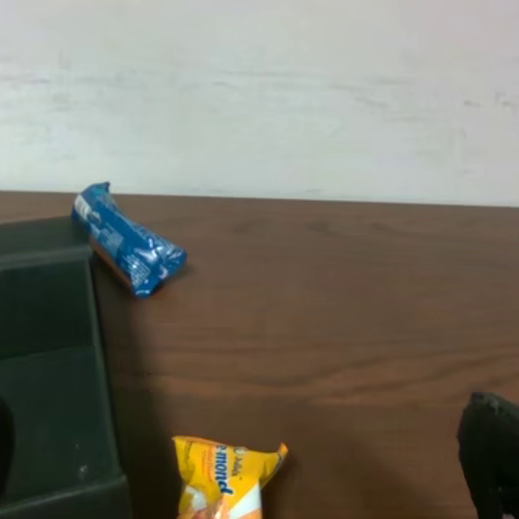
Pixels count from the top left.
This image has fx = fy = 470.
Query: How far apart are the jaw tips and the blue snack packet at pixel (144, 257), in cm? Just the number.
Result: 33.9
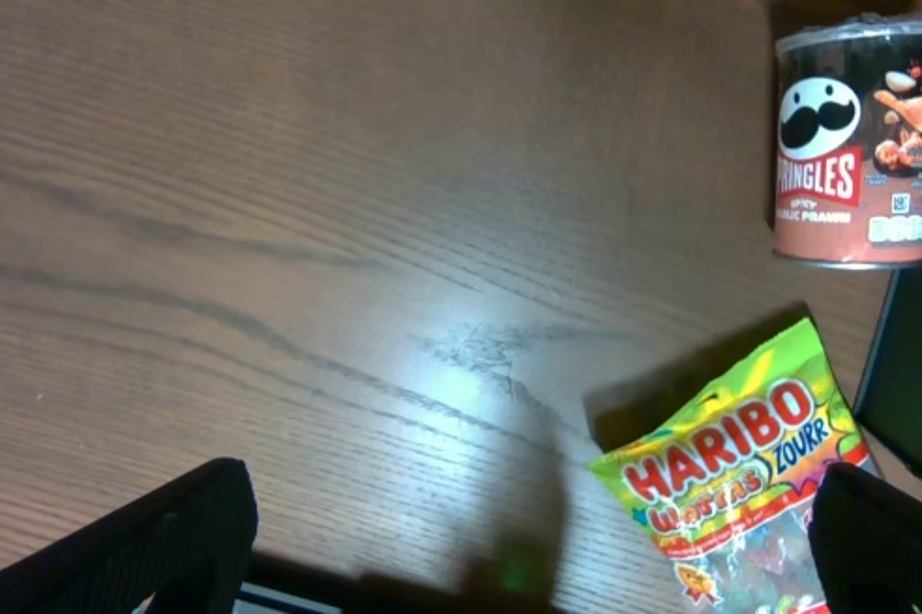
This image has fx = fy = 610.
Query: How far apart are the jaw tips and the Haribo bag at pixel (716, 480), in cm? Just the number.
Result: 26.2
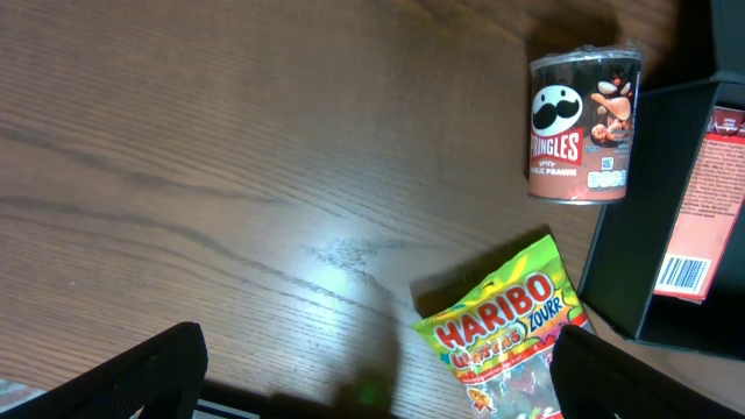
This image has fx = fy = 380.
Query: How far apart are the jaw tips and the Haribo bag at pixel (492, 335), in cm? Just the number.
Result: 26.2
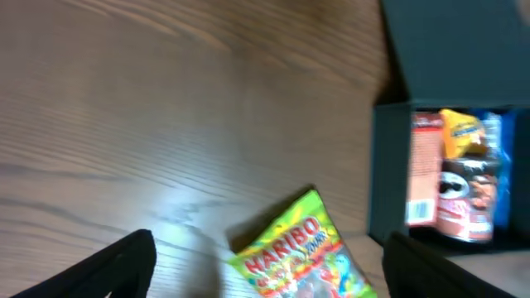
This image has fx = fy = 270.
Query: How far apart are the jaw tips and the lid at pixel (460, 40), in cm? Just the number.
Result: 38.6
